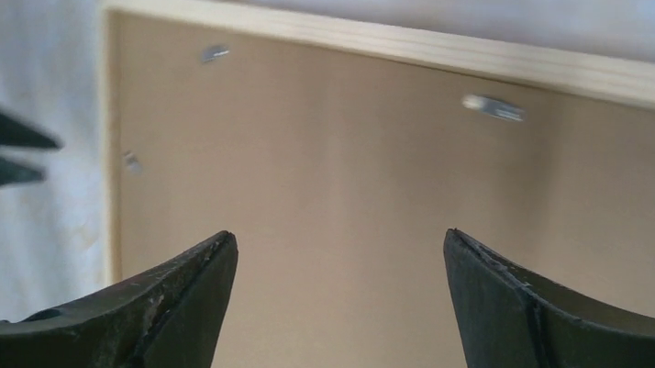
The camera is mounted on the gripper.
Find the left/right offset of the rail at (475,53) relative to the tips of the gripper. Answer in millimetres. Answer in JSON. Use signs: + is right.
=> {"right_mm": 67}
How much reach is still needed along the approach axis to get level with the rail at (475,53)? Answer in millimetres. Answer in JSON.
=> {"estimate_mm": 96}
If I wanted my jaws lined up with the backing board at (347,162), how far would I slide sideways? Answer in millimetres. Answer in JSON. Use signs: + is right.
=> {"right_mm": 2}
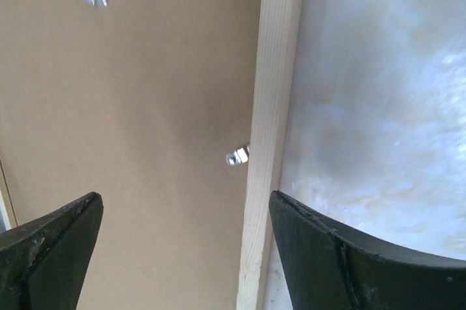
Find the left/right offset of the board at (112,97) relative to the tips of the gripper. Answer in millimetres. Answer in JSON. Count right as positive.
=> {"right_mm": -61}
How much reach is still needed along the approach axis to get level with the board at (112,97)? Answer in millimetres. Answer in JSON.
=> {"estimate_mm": 103}
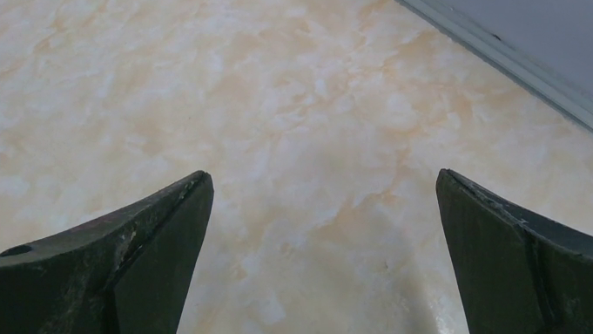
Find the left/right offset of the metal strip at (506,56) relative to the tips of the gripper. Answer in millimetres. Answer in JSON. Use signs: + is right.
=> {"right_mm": 127}
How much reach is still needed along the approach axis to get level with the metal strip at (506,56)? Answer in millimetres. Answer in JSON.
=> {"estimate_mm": 132}
